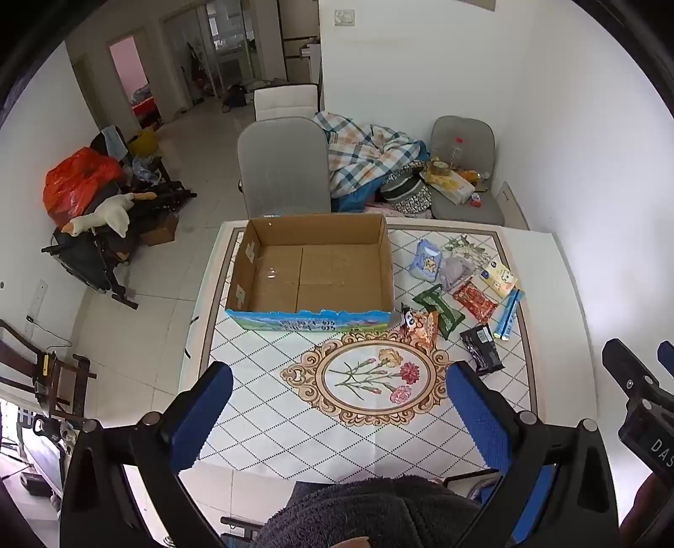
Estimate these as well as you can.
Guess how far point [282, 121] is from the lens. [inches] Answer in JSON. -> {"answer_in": 32.0}
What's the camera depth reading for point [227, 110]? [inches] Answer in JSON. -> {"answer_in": 110.5}
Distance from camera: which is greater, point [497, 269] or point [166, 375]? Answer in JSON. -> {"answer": "point [166, 375]"}
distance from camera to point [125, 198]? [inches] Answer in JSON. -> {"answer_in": 47.0}
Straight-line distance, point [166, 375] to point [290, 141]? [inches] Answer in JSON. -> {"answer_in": 53.3}
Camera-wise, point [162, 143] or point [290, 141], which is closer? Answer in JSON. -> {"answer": "point [290, 141]"}
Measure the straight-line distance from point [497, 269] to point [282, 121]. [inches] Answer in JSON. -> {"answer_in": 34.7}
